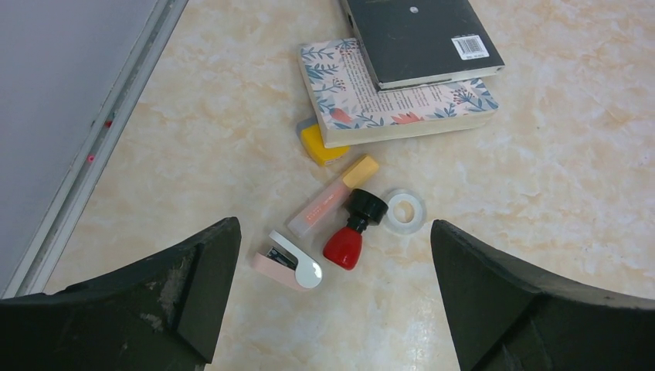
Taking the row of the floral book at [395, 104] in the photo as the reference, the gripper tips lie below it.
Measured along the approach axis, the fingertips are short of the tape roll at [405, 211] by 5.3 inches.
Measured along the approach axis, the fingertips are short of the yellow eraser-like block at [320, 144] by 6.9 inches.
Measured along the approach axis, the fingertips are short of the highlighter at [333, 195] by 5.3 inches.
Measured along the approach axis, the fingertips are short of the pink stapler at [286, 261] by 2.7 inches.
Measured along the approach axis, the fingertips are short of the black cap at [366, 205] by 4.6 inches.
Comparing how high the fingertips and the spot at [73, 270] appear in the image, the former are higher.
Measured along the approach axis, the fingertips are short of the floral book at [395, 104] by 8.2 inches.
